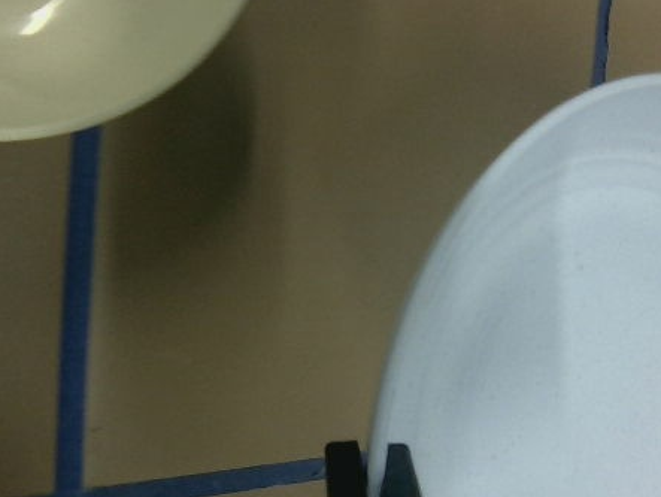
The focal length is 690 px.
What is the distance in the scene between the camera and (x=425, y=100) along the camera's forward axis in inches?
12.14

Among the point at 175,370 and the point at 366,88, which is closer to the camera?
the point at 175,370

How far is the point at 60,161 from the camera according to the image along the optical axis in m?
0.246

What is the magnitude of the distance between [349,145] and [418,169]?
0.118ft

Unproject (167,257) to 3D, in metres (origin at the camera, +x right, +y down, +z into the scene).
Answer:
(-0.063, 0.003, 0.265)

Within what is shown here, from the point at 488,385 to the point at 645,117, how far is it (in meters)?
0.083

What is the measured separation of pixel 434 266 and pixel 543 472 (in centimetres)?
8.1

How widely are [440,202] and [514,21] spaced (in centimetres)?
9.2

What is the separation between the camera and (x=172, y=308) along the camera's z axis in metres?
0.268

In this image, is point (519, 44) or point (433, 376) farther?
point (519, 44)

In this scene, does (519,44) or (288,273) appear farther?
(519,44)

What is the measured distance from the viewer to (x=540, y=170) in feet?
0.591

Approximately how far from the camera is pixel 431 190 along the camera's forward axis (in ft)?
1.032

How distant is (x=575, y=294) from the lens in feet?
0.659

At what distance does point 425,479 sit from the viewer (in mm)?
183

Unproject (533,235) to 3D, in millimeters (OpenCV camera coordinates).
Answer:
(55, -4, 189)

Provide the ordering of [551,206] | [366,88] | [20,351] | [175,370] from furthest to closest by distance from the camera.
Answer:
[366,88], [175,370], [20,351], [551,206]

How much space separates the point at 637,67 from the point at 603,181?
0.657 ft

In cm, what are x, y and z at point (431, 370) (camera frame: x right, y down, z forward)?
(2.7, 3.2, 18.3)

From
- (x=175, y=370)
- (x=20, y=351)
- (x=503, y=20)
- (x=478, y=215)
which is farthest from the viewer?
(x=503, y=20)

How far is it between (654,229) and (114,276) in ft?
0.606

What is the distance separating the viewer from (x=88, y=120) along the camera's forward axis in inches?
7.16

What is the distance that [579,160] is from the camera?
0.187m
